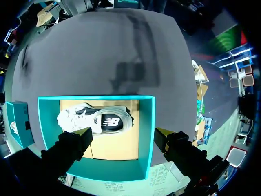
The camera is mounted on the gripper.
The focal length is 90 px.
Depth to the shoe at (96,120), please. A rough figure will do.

Approximately 0.23 metres.

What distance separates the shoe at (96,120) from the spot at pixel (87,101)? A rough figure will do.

Approximately 0.12 metres.

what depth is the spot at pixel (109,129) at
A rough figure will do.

Approximately 0.27 metres.

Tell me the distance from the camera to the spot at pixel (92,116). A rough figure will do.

Approximately 0.23 metres.

